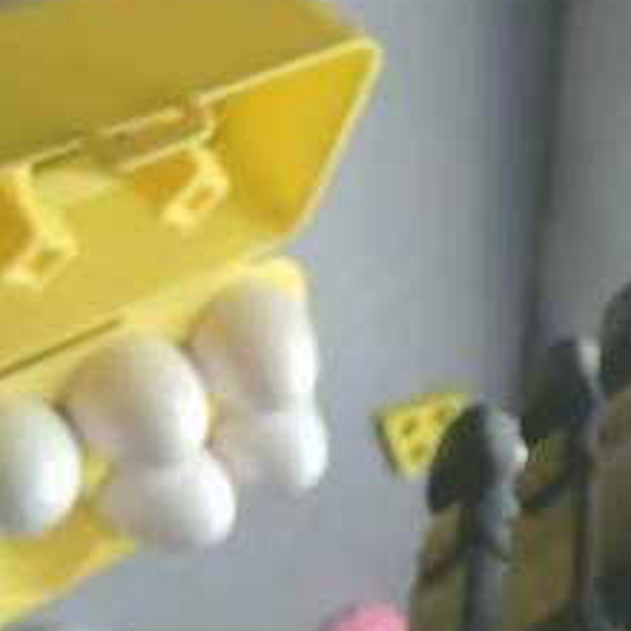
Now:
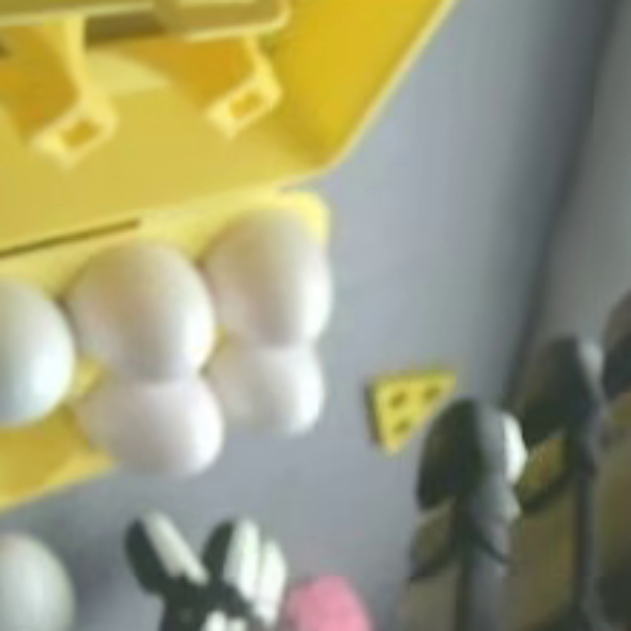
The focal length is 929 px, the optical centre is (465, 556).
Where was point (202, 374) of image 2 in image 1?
[205, 448]
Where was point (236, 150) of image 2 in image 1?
[200, 235]
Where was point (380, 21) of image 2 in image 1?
[314, 94]
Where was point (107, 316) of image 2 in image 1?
[104, 415]
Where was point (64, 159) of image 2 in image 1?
[33, 285]
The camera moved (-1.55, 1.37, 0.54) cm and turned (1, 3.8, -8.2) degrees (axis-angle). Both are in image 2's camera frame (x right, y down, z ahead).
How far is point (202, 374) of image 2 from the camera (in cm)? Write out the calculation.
Same point in image 1: (205, 448)
Lens distortion: small
With the camera's turn undone = (205, 448) rotated by (-1, -3.8, 8.2) degrees = (156, 421)
Disparity in y = 421 − 374 = 47 px
Pixels from centre = 421 − 556 = -135 px
Depth = (focal length × move down − pixels from centre × move ahead) ÷ disparity = (929 × 1.37 − (-135) × 0.54) ÷ 47 = (1272.73 − (-72.9)) ÷ 47 = 1345.63 ÷ 47 = 28.6 cm
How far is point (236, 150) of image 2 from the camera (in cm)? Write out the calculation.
Same point in image 1: (200, 235)
Lens distortion: small
With the camera's turn undone = (200, 235) rotated by (-1, -3.8, 8.2) degrees = (183, 208)
Disparity in y = 208 − 150 = 58 px
Pixels from centre = 208 − 556 = -348 px
Depth = (focal length × move down − pixels from centre × move ahead) ÷ disparity = (929 × 1.37 − (-348) × 0.54) ÷ 58 = (1272.73 − (-187.92)) ÷ 58 = 1460.65 ÷ 58 = 25.2 cm
